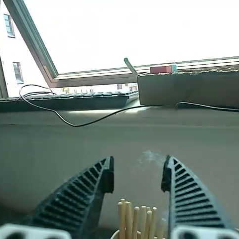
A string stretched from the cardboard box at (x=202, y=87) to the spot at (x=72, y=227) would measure 28.4cm.
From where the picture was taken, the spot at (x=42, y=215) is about 8.4cm away.
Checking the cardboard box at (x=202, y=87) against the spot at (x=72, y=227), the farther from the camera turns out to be the cardboard box at (x=202, y=87).
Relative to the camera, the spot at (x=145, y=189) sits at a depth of 43.2cm.
